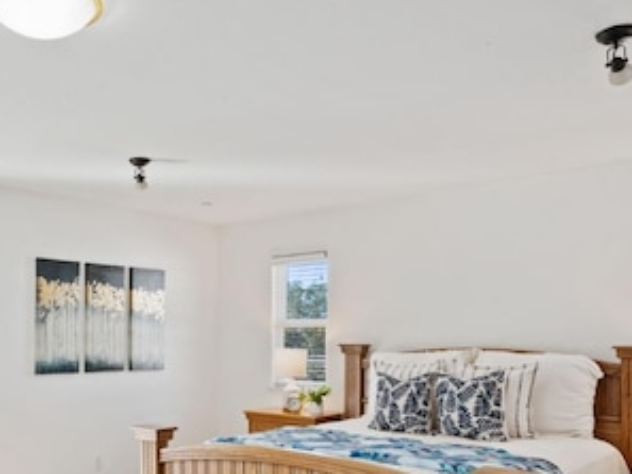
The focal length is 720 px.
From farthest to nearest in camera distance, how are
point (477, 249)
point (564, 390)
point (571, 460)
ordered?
point (477, 249)
point (564, 390)
point (571, 460)

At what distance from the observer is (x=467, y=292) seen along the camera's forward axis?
510 cm

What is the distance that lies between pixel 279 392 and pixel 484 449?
2.54 metres

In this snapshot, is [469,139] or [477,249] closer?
[469,139]

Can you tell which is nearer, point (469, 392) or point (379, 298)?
point (469, 392)

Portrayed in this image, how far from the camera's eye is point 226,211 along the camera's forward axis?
5.77 metres

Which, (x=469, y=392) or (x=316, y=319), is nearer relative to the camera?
(x=469, y=392)

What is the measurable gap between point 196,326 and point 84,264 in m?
1.30

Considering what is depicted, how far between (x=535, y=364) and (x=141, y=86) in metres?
2.79

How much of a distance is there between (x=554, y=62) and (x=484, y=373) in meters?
1.97

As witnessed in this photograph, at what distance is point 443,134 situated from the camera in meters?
3.92

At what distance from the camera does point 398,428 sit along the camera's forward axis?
427 cm

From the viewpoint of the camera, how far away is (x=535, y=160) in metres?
4.51

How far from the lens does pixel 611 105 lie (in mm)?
3547

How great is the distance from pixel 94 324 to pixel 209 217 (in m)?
1.37

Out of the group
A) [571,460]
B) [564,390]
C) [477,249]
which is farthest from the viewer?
[477,249]

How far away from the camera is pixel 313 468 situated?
3120 millimetres

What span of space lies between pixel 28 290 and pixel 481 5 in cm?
359

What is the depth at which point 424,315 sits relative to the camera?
5238 mm

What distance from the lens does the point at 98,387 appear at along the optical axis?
17.1 ft

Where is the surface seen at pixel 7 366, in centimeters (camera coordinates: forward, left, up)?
(460, 211, -88)

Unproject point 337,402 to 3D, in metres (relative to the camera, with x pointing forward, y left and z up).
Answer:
(5.49, -0.16, -1.29)

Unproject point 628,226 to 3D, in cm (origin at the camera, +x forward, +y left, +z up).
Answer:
(458, -181, 3)
